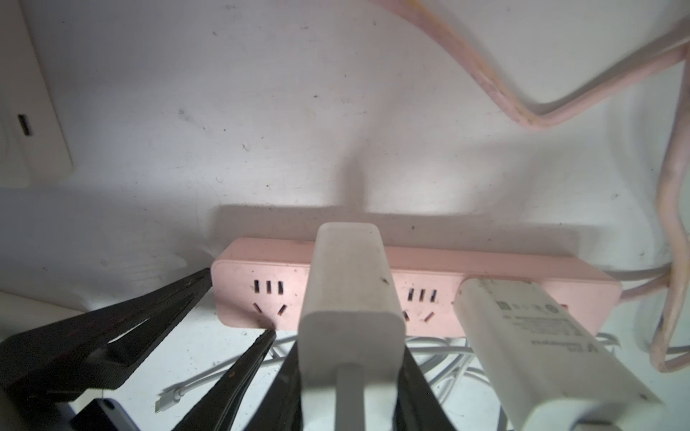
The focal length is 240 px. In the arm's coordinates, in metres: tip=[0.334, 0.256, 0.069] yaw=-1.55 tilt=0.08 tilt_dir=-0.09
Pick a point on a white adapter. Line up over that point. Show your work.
White adapter: pixel (561, 383)
Going straight down, the gripper lands at: (347, 261)
Gap right in the image: about 0.072 m
Gap up in the image: about 0.003 m
Image right, in the arm's axes = (cos(yaw), sin(yaw)) = (cos(-1.55), sin(-1.55)) = (0.021, -1.000)
Image up, in the arm's axes = (-sin(yaw), cos(yaw)) = (1.000, 0.021)
Move = gap right * image right + gap up * image up = 0.072 * (0.021, -1.000) + 0.003 * (1.000, 0.021) = (0.005, -0.072) m
Target = tip + move = (0.334, 0.256) + (0.005, -0.072) = (0.339, 0.184) m
Length of the move = sqrt(0.005^2 + (-0.072)^2) = 0.072 m
Lined up to begin with (within 0.02 m)? 0.072 >= 0.02, so no
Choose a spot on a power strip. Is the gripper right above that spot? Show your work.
Power strip: pixel (260, 271)
Going straight down, the gripper lands at: (347, 261)
Gap right in the image: about -0.044 m
Gap up in the image: about 0.011 m (as if seen from straight overhead; perspective puts the point's pixel below the landing spot)
Image right, in the arm's axes = (cos(yaw), sin(yaw)) = (cos(-1.55), sin(-1.55)) = (0.021, -1.000)
Image up, in the arm's axes = (-sin(yaw), cos(yaw)) = (1.000, 0.021)
Move = gap right * image right + gap up * image up = -0.044 * (0.021, -1.000) + 0.011 * (1.000, 0.021) = (0.010, 0.044) m
Target = tip + move = (0.334, 0.256) + (0.010, 0.044) = (0.344, 0.300) m
Length of the move = sqrt(0.010^2 + 0.044^2) = 0.045 m
Lined up (within 0.02 m)? 0.045 >= 0.02, so no
